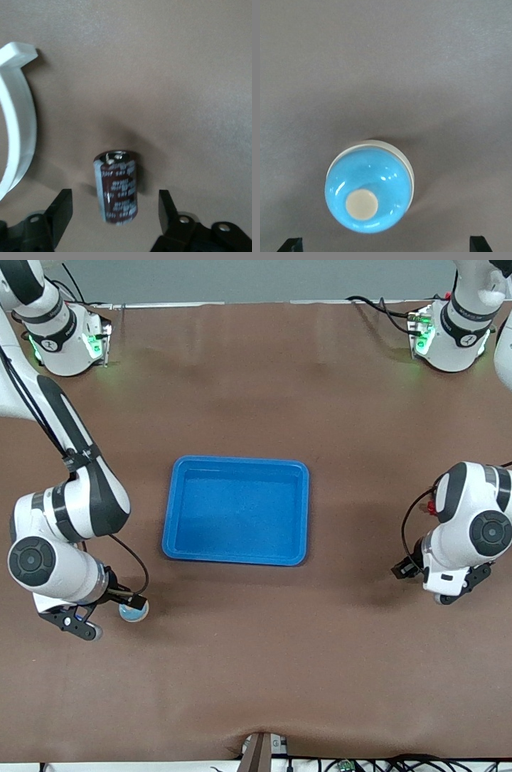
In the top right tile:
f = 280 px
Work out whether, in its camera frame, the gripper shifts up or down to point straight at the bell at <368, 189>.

Up, in its own frame.

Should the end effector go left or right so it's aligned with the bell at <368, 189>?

Left, judging by the image.

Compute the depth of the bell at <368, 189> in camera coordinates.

172 millimetres or so.

